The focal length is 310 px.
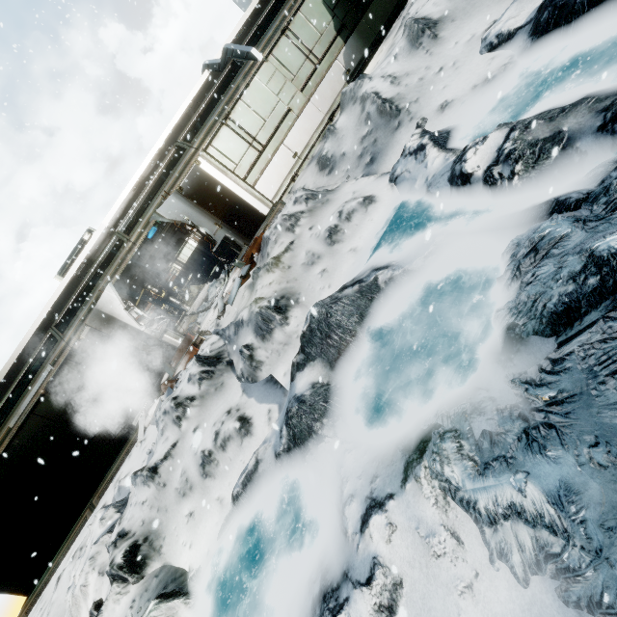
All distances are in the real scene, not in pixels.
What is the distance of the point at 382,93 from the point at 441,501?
8.36 meters

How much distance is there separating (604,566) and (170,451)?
635 centimetres

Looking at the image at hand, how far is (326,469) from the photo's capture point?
3.68m

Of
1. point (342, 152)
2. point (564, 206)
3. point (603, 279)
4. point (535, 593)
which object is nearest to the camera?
point (535, 593)

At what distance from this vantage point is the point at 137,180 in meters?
11.5

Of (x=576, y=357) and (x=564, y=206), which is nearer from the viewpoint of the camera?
(x=576, y=357)

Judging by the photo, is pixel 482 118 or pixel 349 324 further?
pixel 482 118

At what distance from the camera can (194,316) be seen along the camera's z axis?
52.4 ft

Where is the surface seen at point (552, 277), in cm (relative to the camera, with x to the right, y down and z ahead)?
(181, -23, 228)

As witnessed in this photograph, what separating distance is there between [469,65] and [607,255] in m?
6.06

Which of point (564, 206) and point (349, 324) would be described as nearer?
point (564, 206)

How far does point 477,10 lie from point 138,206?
1075cm

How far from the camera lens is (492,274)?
338 cm

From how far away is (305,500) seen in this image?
3.84m

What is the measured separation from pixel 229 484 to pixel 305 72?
12.1 meters

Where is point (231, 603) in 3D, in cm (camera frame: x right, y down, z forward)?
(-101, 390, 407)

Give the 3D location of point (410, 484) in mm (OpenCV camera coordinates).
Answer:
(840, 1453, 2547)

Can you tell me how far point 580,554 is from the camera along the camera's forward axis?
1.63 m

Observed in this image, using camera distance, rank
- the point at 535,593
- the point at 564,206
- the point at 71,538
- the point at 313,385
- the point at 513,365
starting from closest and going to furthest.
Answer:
the point at 535,593 → the point at 513,365 → the point at 564,206 → the point at 313,385 → the point at 71,538

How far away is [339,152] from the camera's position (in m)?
8.34

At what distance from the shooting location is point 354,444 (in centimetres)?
354

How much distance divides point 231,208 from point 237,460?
7.86 metres

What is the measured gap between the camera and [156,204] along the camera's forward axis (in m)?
9.73
